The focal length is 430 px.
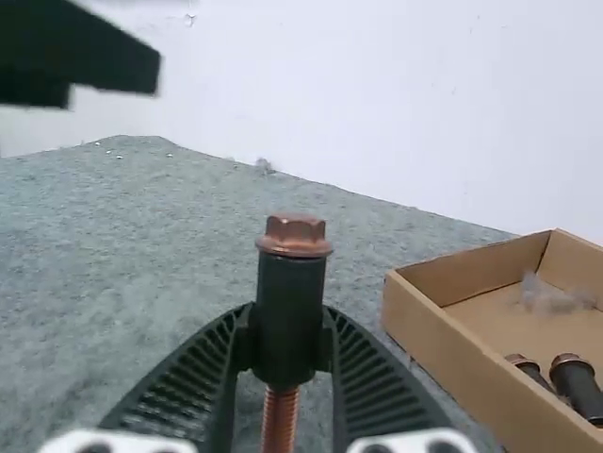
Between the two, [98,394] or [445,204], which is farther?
[445,204]

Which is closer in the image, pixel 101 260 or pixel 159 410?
pixel 159 410

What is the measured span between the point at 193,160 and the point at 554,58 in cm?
41.0

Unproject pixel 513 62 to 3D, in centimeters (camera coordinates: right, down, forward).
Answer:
(17.6, -13.0, 34.9)

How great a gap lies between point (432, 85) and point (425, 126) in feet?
0.124

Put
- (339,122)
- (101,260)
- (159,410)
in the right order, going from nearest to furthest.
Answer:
(159,410)
(101,260)
(339,122)

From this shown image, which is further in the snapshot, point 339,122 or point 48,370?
point 339,122

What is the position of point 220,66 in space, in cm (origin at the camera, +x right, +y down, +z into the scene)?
(-9.4, -19.0, 52.1)

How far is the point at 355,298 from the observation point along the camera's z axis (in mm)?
285

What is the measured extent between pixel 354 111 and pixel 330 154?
57 millimetres

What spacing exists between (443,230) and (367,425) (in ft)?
1.102

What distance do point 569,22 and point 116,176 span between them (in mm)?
460

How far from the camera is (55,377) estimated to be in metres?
0.214

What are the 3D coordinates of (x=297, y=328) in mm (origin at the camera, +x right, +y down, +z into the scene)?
(0, 29, 116)

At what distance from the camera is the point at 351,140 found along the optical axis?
45.8 cm

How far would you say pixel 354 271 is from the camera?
318mm

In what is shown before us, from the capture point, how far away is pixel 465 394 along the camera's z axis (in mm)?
194

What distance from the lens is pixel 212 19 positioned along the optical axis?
50.4 cm

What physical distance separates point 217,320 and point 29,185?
44.7 cm

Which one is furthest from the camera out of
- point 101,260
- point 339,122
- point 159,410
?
point 339,122

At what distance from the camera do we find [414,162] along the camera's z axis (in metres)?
0.425

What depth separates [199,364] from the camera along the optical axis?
0.098m

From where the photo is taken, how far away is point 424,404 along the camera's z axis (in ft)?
0.282
